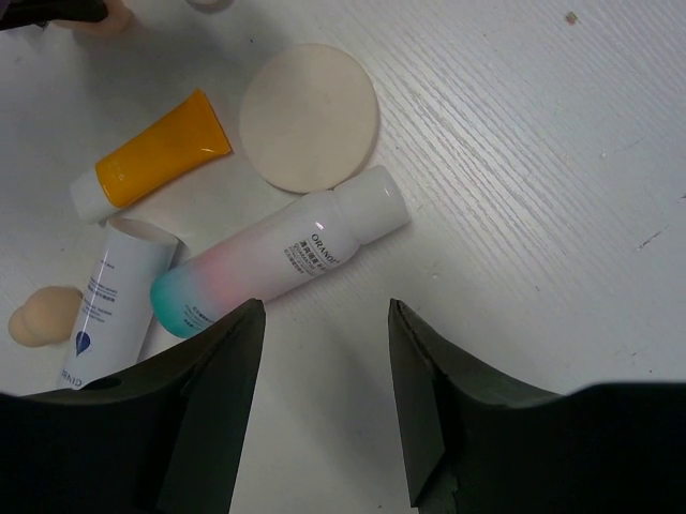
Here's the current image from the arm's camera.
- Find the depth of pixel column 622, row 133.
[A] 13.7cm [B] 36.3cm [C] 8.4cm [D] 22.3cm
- D
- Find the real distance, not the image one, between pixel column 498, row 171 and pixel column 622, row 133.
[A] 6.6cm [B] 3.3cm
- A
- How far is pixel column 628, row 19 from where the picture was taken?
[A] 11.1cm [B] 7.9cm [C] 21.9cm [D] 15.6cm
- C
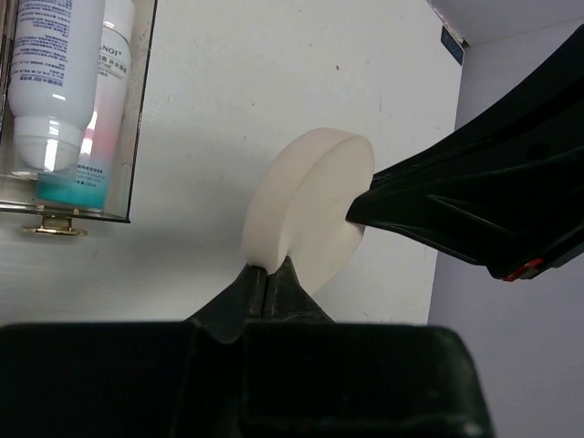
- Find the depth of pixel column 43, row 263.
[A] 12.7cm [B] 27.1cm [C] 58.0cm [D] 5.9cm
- B
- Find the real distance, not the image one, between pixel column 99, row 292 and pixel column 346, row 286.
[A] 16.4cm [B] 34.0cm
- B
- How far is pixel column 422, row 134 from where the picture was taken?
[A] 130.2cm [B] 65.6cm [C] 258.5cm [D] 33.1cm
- B
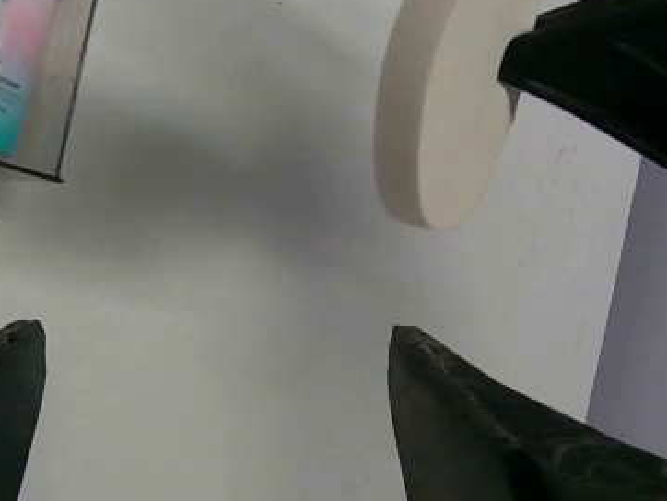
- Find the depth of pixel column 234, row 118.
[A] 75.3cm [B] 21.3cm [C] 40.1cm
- C
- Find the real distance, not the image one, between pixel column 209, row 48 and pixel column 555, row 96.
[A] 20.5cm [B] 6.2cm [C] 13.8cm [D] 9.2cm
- A
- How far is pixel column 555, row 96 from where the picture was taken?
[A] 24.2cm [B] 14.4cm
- A
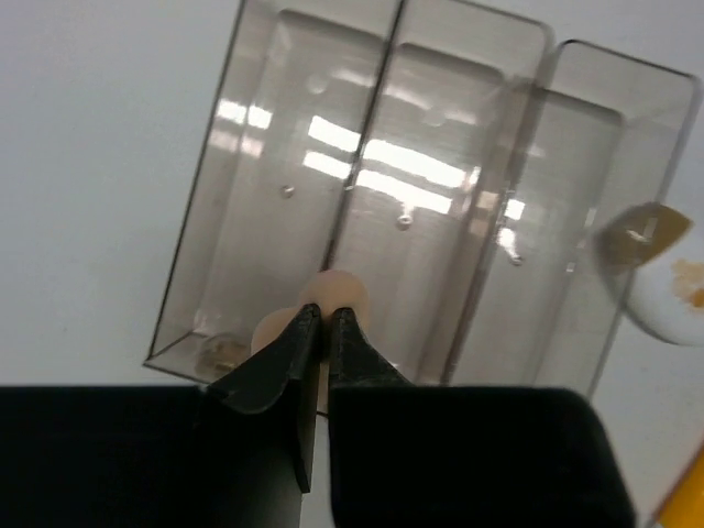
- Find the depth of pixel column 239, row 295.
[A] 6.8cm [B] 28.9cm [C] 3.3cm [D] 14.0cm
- B
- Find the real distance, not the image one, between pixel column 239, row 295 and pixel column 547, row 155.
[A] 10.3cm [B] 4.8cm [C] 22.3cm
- C
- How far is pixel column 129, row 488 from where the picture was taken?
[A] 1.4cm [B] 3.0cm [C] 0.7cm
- B
